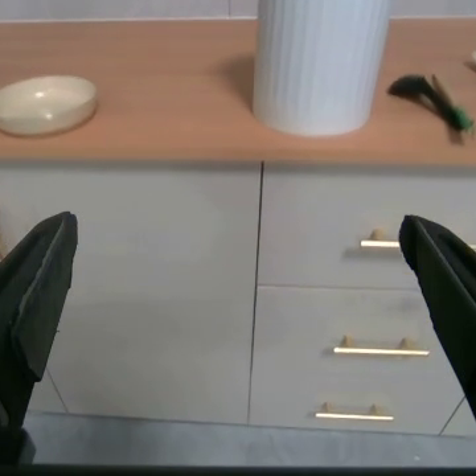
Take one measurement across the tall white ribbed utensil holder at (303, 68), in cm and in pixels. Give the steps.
Real span ~ 12.8 cm
Endpoints: (255, 68), (378, 68)
Span in the image = 378 - 255 = 123 px
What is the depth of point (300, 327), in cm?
67.2
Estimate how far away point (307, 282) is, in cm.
60.5
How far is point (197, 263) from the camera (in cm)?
59.6
